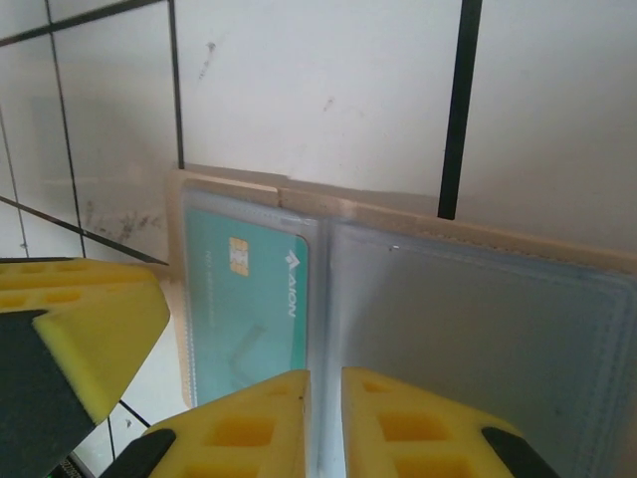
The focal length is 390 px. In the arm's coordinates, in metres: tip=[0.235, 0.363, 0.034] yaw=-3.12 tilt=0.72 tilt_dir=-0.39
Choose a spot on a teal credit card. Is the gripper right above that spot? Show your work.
Teal credit card: pixel (246, 268)
Going straight down, the gripper lands at: (356, 367)
Error right in the image ≈ -0.038 m
Error up in the image ≈ 0.021 m
Image right, in the arm's axes = (cos(yaw), sin(yaw)) = (cos(-3.12), sin(-3.12)) = (-1.000, -0.022)
Image up, in the arm's axes = (-sin(yaw), cos(yaw)) = (0.022, -1.000)
Move = error right × image right + error up × image up = -0.038 × (-1.000, -0.022) + 0.021 × (0.022, -1.000) = (0.038, -0.020) m
Goal = tip + move = (0.235, 0.363) + (0.038, -0.020) = (0.273, 0.343) m
Length of the move = √(0.038² + (-0.020)²) = 0.043 m
Lined up (within 0.02 m)? 0.043 ≥ 0.02, so no
